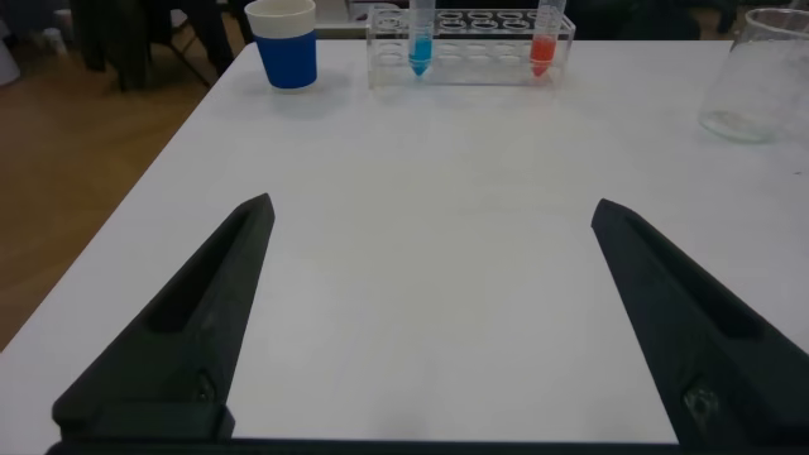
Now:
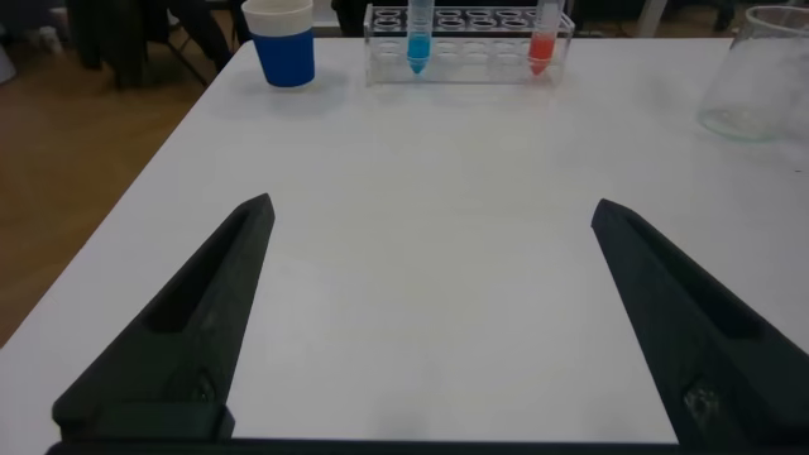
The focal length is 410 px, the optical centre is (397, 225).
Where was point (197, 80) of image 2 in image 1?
[200, 81]
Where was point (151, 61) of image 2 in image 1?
[154, 62]
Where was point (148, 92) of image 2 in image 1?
[151, 94]
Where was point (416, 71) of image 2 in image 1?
[418, 73]
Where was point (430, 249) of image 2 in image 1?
[431, 250]
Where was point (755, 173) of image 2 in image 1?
[756, 175]
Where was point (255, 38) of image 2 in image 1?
[259, 40]
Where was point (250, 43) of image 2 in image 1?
[253, 45]
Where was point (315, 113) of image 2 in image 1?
[317, 114]
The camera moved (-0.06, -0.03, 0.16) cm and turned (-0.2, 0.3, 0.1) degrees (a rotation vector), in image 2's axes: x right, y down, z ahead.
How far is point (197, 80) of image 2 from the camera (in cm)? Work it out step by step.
Match in image 1: (200, 81)
Lens distortion: small
Without the rotation = (200, 81) rotated by (0.2, -0.3, -0.1) degrees = (197, 79)
Shift in y = 79 − 80 = -1 px, too small to triangulate
Estimated depth ≈ 217.0 cm
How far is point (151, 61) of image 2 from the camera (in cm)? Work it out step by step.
Match in image 1: (154, 62)
Lens distortion: small
Without the rotation = (154, 62) rotated by (0.2, -0.3, -0.1) degrees = (150, 60)
Shift in x = 150 − 151 = -1 px, too small to triangulate
Estimated depth ≈ 236.5 cm
